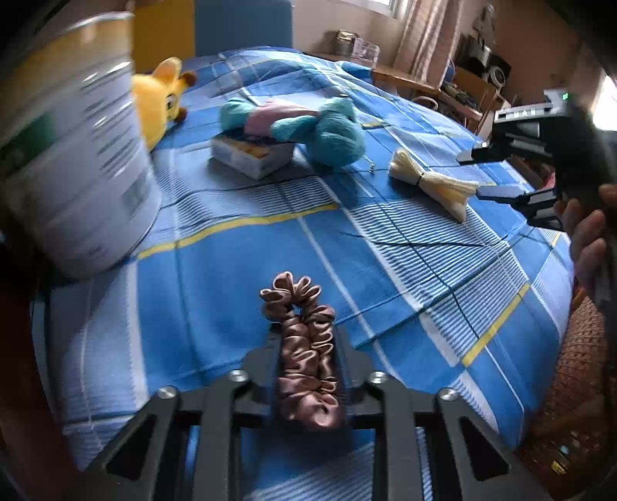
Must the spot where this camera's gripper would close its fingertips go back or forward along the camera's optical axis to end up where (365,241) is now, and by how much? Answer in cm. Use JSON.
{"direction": "forward", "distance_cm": 3.9}

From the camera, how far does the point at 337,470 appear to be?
0.083 metres

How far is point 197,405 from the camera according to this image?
0.208 ft

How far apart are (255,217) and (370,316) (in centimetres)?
10.6

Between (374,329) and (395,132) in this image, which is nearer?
(374,329)

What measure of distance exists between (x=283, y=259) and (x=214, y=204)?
7.5 cm

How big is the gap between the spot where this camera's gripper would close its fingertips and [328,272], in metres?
0.041

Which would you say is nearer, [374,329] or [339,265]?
[374,329]

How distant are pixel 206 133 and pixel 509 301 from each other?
1.228 ft

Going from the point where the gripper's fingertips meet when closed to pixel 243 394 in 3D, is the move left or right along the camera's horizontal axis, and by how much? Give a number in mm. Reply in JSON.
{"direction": "left", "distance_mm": 21}

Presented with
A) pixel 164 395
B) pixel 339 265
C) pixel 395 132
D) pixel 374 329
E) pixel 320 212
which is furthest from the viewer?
pixel 395 132

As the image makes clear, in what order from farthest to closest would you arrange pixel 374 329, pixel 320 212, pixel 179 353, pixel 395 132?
pixel 395 132
pixel 320 212
pixel 374 329
pixel 179 353

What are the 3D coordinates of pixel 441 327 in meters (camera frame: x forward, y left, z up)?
(0.134, -0.089, -0.038)

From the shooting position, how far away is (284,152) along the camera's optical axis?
19.7 centimetres

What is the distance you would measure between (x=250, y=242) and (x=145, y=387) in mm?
113

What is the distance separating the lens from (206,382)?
0.102 metres

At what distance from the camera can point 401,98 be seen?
0.439m

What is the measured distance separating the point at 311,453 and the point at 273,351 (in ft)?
0.184

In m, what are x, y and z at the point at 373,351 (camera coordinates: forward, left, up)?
(0.122, -0.037, -0.046)

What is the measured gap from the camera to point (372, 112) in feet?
1.112

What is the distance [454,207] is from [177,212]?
256 millimetres

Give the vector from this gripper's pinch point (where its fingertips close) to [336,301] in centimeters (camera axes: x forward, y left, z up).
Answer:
(0.8, -1.8, 1.6)

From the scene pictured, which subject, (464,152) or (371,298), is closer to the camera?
(371,298)

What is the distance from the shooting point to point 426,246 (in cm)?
17.7

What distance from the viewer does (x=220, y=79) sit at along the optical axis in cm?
35.8

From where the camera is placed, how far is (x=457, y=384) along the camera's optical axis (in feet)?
0.363

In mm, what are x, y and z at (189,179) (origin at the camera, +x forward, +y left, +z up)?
(185, 106, 82)
